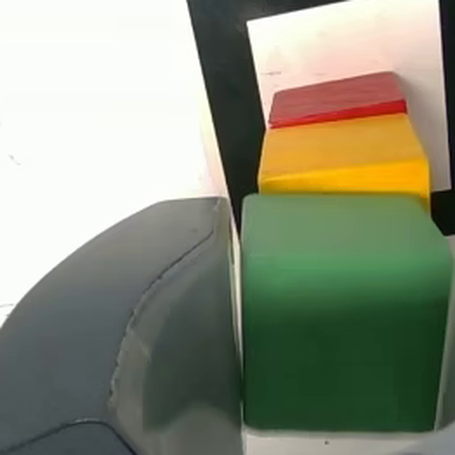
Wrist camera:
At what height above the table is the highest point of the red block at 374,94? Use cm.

4.1 centimeters

